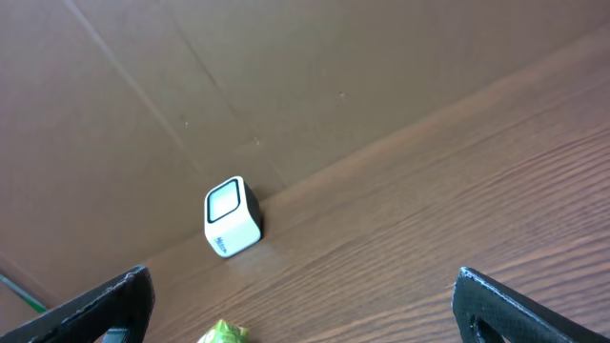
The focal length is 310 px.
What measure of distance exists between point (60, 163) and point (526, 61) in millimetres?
966

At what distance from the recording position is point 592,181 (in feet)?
0.967

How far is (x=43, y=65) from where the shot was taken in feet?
1.934

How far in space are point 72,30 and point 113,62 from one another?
8.3cm

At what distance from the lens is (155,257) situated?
75.1cm

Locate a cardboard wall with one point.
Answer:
(286, 77)

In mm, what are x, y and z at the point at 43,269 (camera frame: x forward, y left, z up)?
(833, 704, -269)

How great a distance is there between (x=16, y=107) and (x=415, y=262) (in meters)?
0.801

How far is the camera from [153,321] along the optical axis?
0.507 metres

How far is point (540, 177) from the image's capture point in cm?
33.2

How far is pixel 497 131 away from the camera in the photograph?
0.440 m

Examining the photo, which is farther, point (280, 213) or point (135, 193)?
point (135, 193)

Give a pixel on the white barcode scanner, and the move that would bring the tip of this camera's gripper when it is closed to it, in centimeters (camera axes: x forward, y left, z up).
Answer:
(231, 229), offset (43.1, 12.1, -6.5)

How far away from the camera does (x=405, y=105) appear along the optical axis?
591 mm

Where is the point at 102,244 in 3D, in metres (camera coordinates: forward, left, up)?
(0.781, 0.509, -0.189)

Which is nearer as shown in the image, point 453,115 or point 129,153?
point 453,115

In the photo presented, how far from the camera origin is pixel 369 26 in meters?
0.534

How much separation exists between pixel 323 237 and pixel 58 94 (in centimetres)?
59.8

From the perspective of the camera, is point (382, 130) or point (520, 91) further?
point (382, 130)
